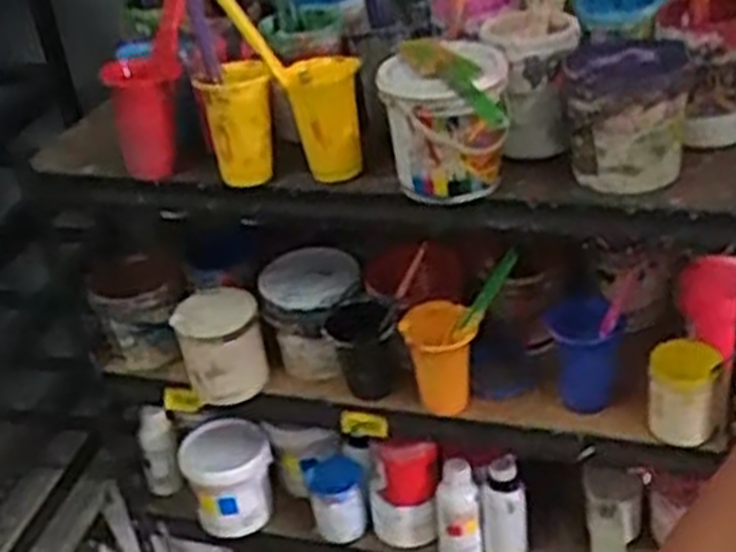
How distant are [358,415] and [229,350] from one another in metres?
0.17

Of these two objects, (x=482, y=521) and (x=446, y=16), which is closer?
(x=446, y=16)

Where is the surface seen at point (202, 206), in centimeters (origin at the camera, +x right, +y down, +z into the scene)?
(-17.1, -7.2, 104.8)

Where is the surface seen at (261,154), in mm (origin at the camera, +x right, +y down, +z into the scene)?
(-106, -122, 1015)

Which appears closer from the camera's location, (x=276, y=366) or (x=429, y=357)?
(x=429, y=357)

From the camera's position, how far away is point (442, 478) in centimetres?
123.8

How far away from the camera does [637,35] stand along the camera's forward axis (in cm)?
94.8

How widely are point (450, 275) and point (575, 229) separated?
18.6cm

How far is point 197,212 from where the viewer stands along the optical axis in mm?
1057

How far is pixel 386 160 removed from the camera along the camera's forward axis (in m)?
1.00

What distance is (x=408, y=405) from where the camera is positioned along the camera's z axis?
118.3cm

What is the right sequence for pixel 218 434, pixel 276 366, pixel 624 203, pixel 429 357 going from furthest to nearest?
pixel 218 434 > pixel 276 366 > pixel 429 357 > pixel 624 203

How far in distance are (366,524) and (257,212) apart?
1.636 ft

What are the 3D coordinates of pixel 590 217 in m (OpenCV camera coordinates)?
(0.205, -0.054, 0.942)

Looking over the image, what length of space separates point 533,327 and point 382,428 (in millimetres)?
212

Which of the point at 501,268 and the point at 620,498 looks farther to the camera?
the point at 620,498

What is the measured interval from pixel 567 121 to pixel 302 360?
16.84 inches

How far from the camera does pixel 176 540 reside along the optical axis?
1.49 m

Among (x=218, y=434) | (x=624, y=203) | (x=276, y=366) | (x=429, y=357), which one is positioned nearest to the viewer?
(x=624, y=203)

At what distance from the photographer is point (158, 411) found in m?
1.35

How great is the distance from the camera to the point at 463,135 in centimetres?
89.6

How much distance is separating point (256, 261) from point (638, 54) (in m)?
0.46

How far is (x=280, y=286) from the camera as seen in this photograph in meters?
1.15
